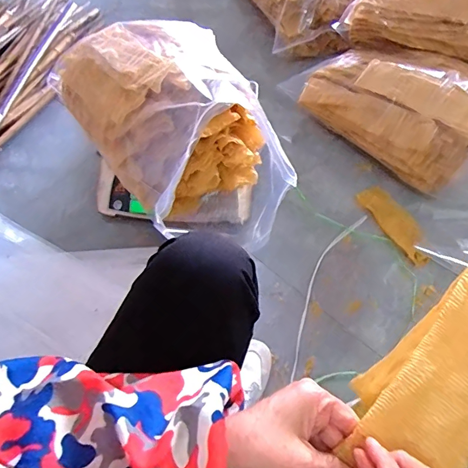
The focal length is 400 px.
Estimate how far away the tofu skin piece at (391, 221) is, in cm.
87.2
